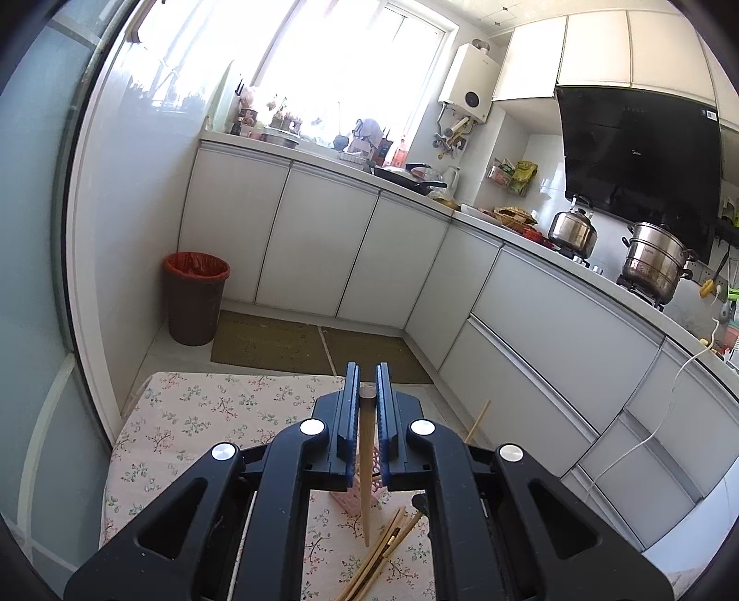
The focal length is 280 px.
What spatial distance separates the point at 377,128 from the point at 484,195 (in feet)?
2.467

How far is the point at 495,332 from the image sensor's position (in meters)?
0.980

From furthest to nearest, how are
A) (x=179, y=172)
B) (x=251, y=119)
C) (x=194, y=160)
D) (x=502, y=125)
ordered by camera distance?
(x=502, y=125) > (x=251, y=119) > (x=194, y=160) > (x=179, y=172)

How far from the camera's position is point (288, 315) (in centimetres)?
131.2

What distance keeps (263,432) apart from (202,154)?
0.995 metres

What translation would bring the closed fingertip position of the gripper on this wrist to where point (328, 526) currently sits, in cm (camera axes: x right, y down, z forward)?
(-6.3, 30.8, 20.4)

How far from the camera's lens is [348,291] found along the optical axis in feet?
4.372

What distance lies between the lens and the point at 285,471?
0.183ft

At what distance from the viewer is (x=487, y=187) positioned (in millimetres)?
1532

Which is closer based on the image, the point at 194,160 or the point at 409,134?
the point at 194,160

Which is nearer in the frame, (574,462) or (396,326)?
(574,462)

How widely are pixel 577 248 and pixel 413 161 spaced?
3.741ft

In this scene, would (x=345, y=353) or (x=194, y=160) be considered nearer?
(x=194, y=160)

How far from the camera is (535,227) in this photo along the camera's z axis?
1396 millimetres

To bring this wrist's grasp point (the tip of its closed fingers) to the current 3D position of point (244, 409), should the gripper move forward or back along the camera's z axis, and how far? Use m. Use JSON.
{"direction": "forward", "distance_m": 0.355}

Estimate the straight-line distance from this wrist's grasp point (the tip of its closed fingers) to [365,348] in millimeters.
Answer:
1250

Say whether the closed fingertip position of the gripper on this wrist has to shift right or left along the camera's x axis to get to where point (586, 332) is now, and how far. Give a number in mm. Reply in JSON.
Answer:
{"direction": "right", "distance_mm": 627}

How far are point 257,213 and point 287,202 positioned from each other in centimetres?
13.0

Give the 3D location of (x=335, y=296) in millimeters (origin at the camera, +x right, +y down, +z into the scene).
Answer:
(-161, -29, 1324)

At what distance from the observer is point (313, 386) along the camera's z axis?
2.009 ft

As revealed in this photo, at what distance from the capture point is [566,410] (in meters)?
0.651

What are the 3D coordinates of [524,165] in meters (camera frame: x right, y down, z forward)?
(0.990, -0.875, 1.475)

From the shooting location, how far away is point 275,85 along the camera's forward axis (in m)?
1.262

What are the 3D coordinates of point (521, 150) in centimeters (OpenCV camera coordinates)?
(100.6, -101.0, 149.3)

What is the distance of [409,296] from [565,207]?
102.9cm

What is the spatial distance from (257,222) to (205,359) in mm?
567

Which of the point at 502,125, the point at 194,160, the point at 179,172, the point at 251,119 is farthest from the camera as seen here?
the point at 502,125
